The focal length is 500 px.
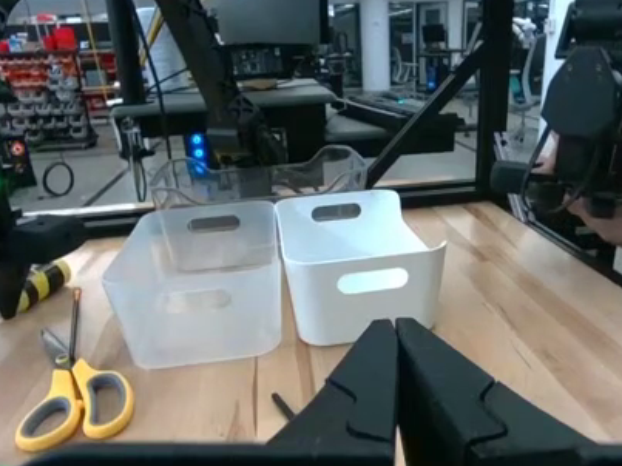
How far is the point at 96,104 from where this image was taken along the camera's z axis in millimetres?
5038

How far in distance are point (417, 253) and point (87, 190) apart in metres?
4.879

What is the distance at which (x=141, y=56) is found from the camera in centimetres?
118.8

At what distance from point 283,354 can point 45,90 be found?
524.3 cm

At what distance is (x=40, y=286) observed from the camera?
21.83 inches

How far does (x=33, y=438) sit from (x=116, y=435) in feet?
0.170

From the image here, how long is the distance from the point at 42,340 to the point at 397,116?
790mm

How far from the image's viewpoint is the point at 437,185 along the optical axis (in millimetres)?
817

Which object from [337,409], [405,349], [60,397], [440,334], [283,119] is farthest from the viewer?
[283,119]

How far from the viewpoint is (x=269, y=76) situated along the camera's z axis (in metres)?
1.275

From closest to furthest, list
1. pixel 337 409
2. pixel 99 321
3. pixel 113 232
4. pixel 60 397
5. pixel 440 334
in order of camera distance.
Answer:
1. pixel 337 409
2. pixel 60 397
3. pixel 440 334
4. pixel 99 321
5. pixel 113 232

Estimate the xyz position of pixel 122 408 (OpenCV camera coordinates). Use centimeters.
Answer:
(-13.7, 12.8, 37.1)

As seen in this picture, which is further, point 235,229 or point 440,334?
point 235,229

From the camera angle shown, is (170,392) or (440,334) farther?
(440,334)

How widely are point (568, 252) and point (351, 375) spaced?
0.580 metres

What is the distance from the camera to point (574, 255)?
56.0 cm

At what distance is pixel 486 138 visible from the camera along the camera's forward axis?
0.750 metres

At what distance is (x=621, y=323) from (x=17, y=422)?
492 mm

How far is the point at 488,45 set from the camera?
70.3 cm

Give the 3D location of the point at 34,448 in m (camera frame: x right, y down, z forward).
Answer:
(-0.182, 0.143, 0.339)

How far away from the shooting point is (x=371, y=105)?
120.8cm

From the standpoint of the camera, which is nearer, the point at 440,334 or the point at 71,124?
the point at 440,334

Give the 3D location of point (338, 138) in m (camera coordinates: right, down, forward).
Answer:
(0.063, -0.207, 1.100)
